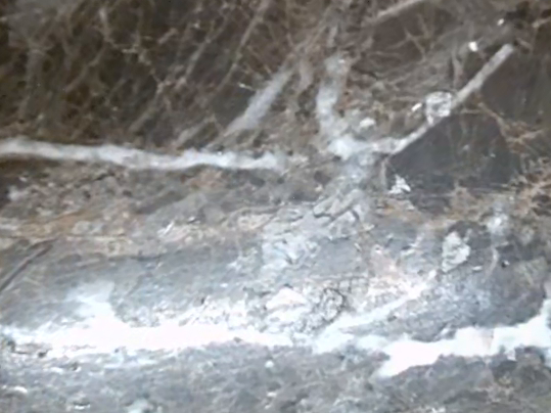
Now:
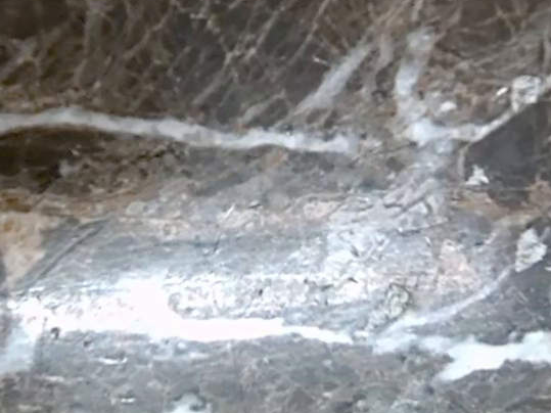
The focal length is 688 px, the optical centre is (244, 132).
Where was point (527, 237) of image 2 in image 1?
[451, 240]
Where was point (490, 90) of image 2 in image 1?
[405, 106]
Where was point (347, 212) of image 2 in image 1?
[279, 223]
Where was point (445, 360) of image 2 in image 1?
[381, 358]
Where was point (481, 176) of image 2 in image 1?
[403, 185]
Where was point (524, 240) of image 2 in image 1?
[449, 243]
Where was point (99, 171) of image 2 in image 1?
[46, 195]
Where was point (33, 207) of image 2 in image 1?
out of view
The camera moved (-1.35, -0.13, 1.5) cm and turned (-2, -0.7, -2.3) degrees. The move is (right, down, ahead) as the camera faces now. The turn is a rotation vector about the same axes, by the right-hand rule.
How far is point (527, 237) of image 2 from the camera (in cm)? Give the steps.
Match in image 1: (451, 240)
Lens distortion: small, but non-square pixels can throw off triangulation
Estimated depth ≈ 17.3 cm
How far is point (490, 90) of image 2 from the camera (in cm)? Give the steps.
Match in image 1: (405, 106)
Lens distortion: small
Without the rotation = (405, 106) rotated by (2, 0.7, 2.3) degrees = (416, 88)
Disparity in x = 416 - 490 = -74 px
Pixels from centre = 416 - 244 = 172 px
Depth = (focal length × move right - pixels from centre × move ahead) / disparity = (688 × (-1.35) - 172 × 1.5) / (-74) = (-928.8 - 258) / (-74) = -1186.8 / (-74) = 16.0 cm
